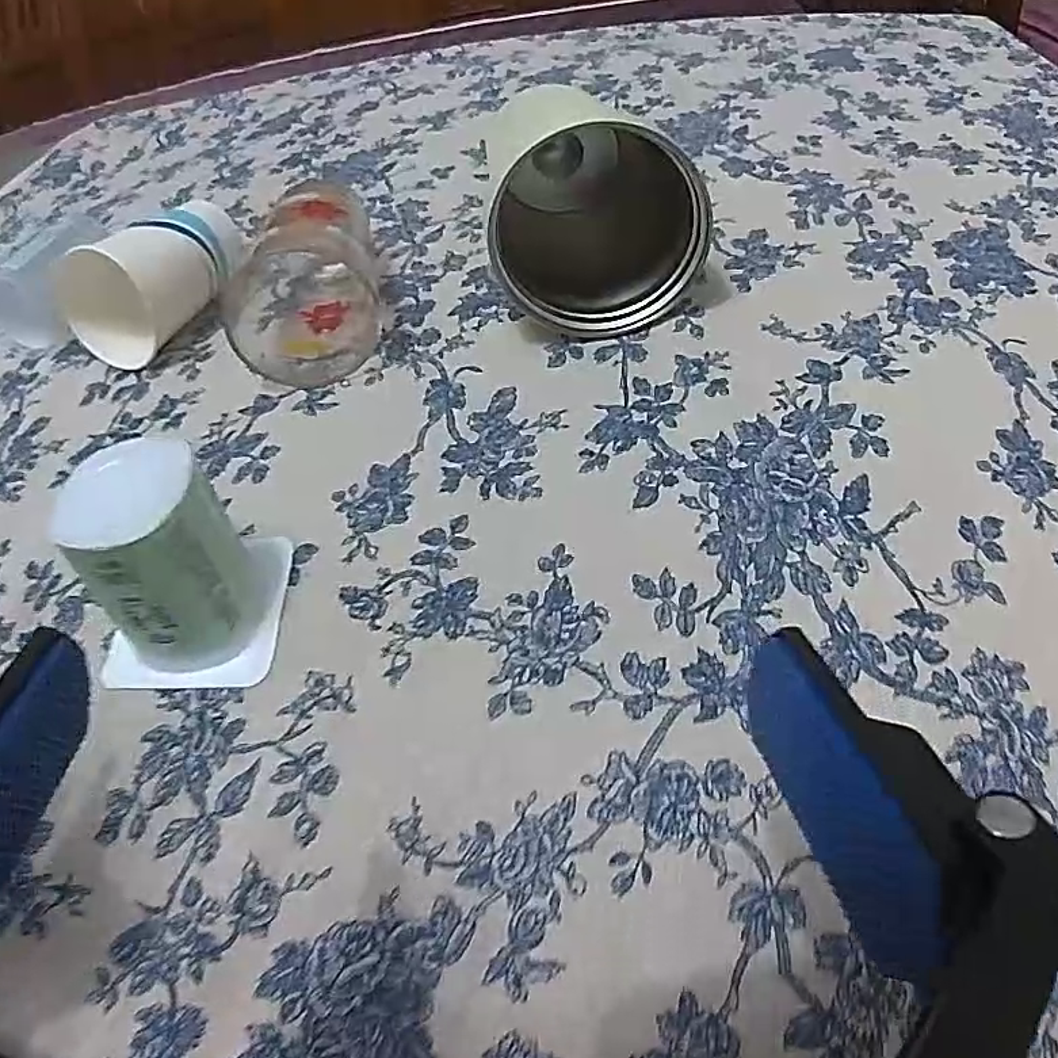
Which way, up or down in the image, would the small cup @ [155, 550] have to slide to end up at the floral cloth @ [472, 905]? down
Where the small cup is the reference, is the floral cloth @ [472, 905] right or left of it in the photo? right
